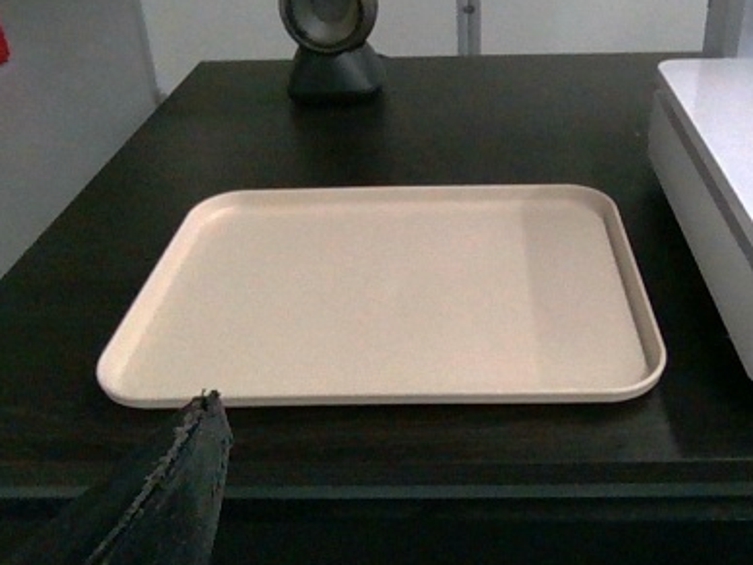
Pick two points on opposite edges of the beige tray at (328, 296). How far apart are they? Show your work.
Actual size ~ 30.2 cm
Edge pixels: (137, 299), (644, 292)
Apparent size = sqrt((644 - 137)**2 + (299 - 292)**2) = 507 px
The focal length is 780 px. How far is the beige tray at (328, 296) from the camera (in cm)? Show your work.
Depth = focal length * actual size / apparent size = 780 * 30.2 / 507 = 46.5 cm
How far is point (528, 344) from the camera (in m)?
0.437
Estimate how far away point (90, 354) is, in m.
0.443
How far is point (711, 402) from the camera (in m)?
0.397
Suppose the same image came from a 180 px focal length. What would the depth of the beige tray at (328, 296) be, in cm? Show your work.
Depth = focal length * actual size / apparent size = 180 * 30.2 / 507 = 10.7 cm
